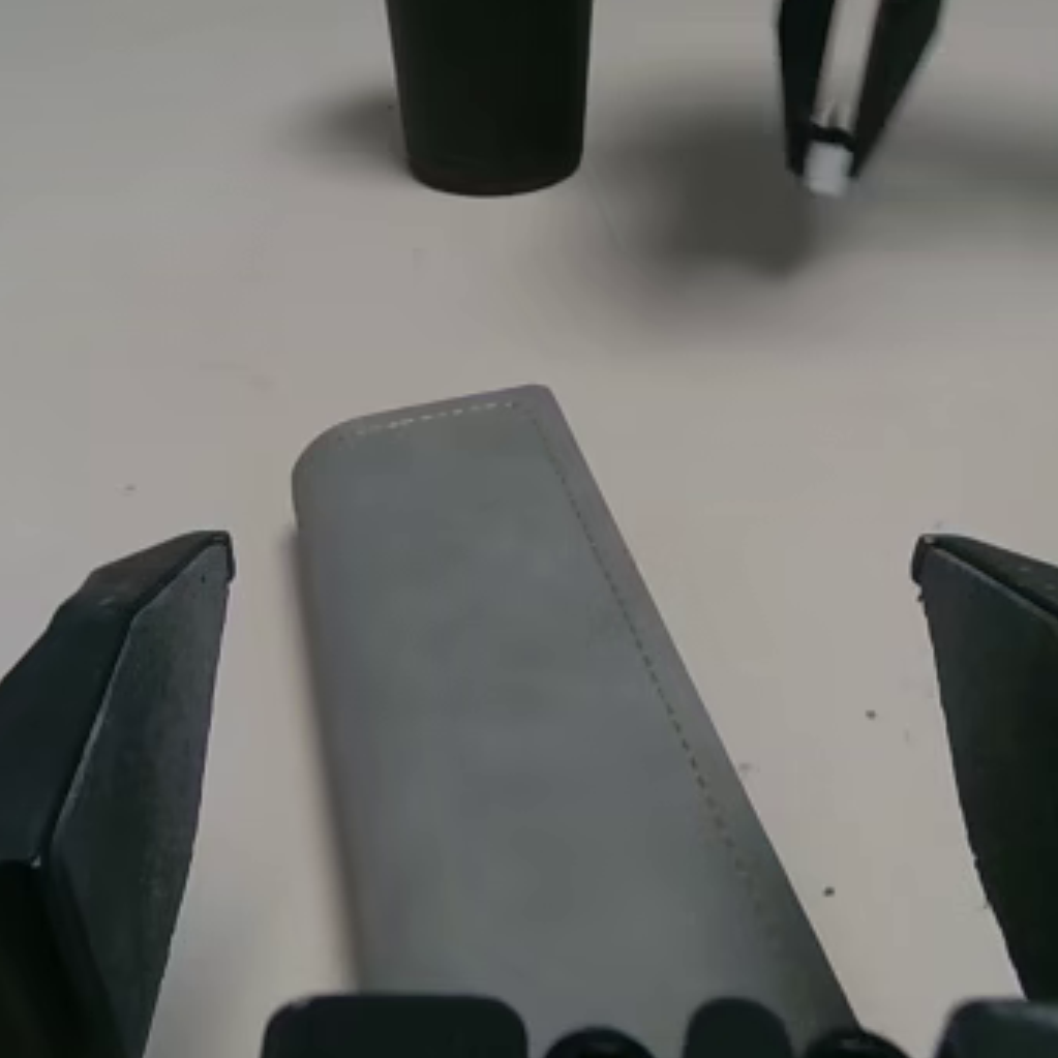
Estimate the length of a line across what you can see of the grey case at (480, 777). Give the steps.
Actual size ≈ 5.8 cm
Edges: (342, 845), (688, 678)
Size in the image = √((688 − 342)² + (845 − 678)²) = 384 px
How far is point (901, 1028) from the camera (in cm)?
16.8
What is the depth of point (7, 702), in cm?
9.0
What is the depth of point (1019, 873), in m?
0.099
